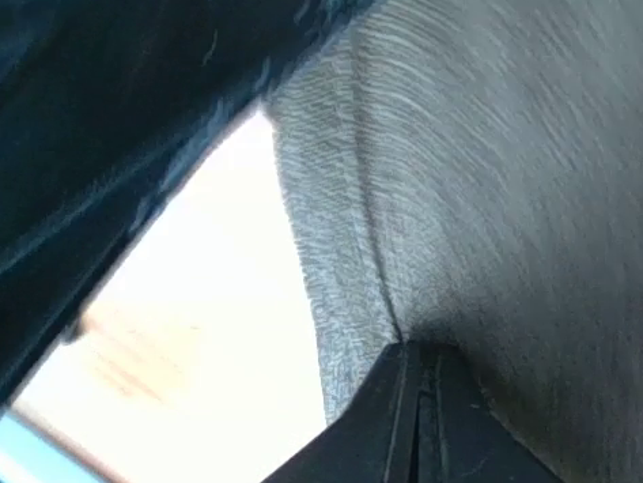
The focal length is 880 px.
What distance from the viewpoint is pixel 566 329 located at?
0.126m

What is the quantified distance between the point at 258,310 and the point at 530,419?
0.084m

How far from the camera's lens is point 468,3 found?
11.5 cm

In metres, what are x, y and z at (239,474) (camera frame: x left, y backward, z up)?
(0.024, -0.270, -0.071)

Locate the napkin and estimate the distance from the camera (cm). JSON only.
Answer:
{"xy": [581, 85], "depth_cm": 10.9}

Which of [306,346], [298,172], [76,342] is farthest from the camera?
[76,342]

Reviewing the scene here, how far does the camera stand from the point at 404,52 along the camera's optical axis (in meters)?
0.125

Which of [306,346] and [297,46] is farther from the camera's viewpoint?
[306,346]

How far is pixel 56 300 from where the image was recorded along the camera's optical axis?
10.4 cm

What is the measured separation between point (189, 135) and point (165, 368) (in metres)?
0.177

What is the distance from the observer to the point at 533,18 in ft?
0.360

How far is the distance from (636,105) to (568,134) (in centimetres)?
1.1

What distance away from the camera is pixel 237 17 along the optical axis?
3.65 inches

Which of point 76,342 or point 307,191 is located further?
point 76,342

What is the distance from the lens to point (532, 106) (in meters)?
0.116

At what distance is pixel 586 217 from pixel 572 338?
0.020 meters

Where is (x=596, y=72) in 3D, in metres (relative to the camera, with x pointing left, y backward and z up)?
(-0.034, -0.107, 0.021)

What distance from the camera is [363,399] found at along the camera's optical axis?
0.117 metres
